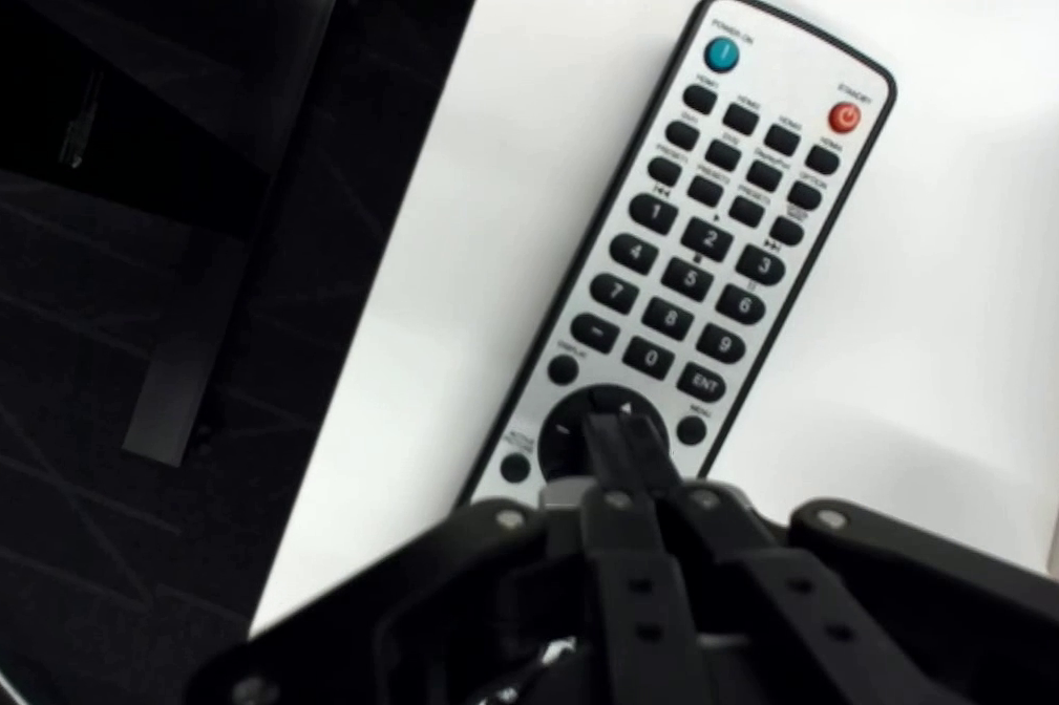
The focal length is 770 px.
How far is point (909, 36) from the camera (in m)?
0.20
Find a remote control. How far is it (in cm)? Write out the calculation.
Position in the image: (767, 111)
Edges: (584, 239), (778, 332)
Apparent span = √((778 - 584)² + (332 - 239)²) = 215 px
Physical span ≈ 5.2 cm
Distance = focal length · physical span / apparent span = 770 · 5.2 / 215 = 18.6 cm
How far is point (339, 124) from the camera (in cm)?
85.9
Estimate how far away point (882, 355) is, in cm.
20.7
